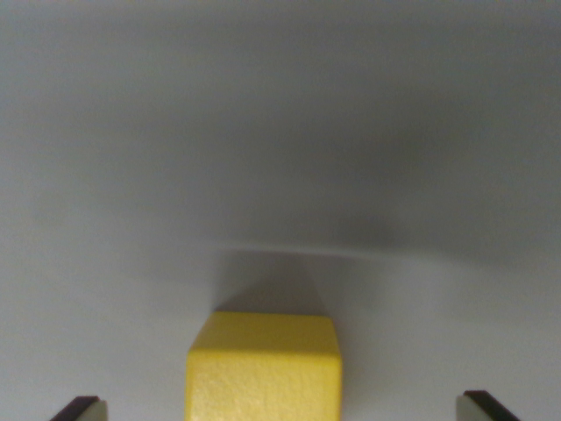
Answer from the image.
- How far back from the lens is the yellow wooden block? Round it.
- 0.15 m
